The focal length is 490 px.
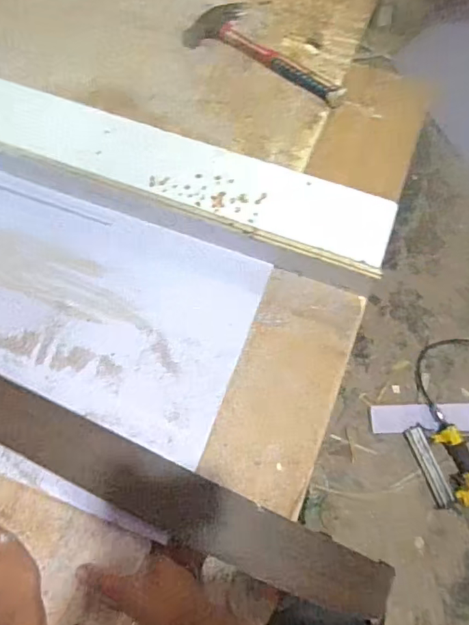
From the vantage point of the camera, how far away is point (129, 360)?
0.60 metres

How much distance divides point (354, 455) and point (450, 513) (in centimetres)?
26.7

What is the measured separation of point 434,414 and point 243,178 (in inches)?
38.11

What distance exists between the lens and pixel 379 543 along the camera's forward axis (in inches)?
50.04

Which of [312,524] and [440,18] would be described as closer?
[312,524]

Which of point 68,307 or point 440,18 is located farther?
point 440,18

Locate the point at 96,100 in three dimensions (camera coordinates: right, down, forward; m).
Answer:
(-0.211, -0.325, 0.736)

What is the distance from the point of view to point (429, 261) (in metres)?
1.51

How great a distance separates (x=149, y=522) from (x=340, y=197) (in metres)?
0.47

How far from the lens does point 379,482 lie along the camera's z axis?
4.273ft

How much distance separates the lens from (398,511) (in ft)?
4.20

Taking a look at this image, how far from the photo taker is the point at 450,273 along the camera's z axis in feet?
4.98

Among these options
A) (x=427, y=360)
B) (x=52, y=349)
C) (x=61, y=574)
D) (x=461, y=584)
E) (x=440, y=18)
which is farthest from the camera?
(x=440, y=18)

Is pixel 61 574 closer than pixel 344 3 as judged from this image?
Yes

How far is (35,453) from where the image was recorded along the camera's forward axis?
56.0 cm

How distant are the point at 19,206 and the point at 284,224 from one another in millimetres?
358

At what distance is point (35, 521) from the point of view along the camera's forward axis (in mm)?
535

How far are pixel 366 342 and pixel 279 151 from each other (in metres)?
0.83

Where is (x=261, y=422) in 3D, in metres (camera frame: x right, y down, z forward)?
(0.032, 0.128, 0.581)

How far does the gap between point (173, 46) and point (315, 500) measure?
1.10 m

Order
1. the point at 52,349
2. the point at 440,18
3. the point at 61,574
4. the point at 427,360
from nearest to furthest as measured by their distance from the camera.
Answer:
the point at 61,574 → the point at 52,349 → the point at 427,360 → the point at 440,18

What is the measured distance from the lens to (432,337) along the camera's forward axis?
1433 millimetres

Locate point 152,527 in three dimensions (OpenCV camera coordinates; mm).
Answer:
(-88, 229, 537)
